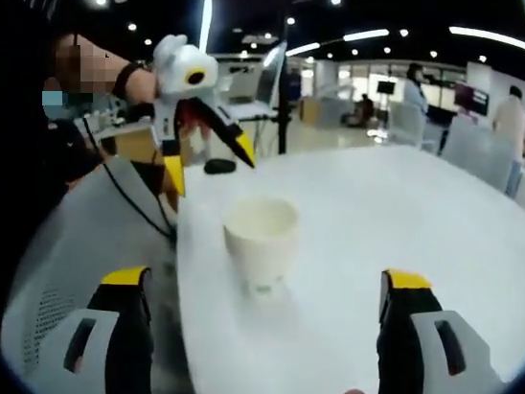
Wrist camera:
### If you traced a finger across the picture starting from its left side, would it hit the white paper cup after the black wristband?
yes

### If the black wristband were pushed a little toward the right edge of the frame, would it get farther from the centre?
no

